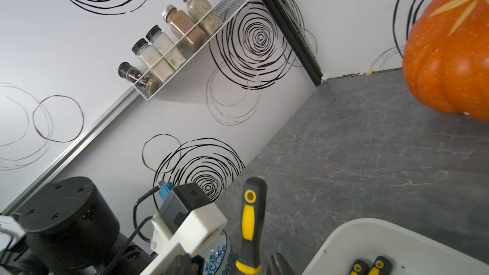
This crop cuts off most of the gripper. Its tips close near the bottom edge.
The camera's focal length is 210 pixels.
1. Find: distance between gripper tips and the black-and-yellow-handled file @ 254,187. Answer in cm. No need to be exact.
roughly 5 centimeters
